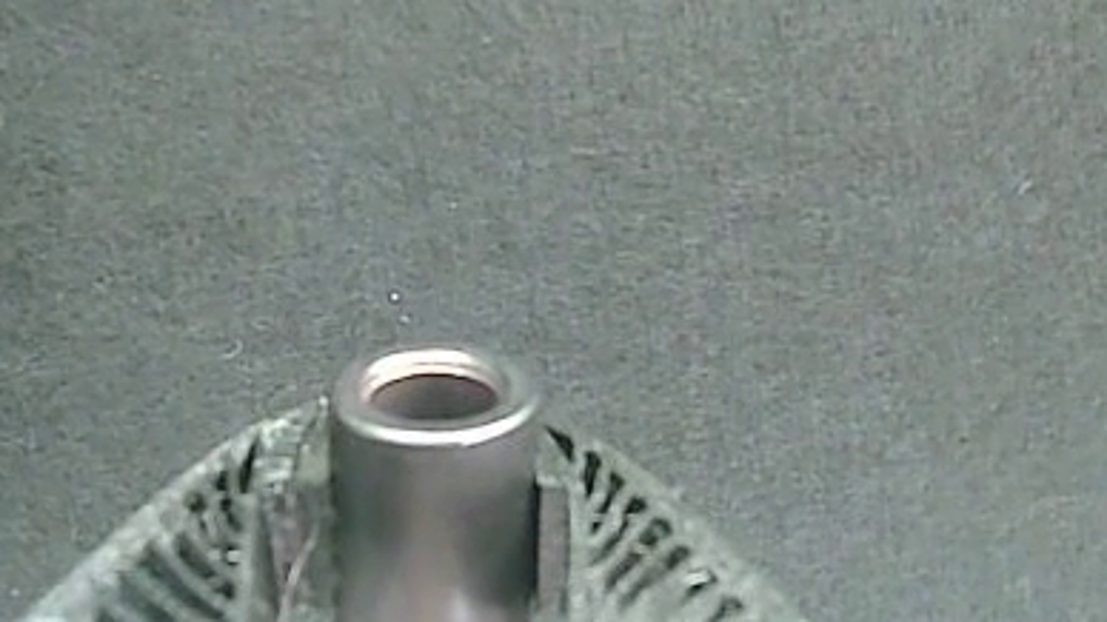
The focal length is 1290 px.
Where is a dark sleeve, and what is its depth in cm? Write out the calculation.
Location: (435, 580)
Edge pixels: (331, 561), (537, 565)
Size in pixels = √((537 - 331)² + (565 - 561)²) = 206 px
True size ≈ 2.0 cm
Distance from the camera = focal length · true size / size in pixels = 1290 · 2.0 / 206 = 12.5 cm
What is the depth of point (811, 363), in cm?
26.1
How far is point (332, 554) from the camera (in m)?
0.125
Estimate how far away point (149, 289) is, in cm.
23.3
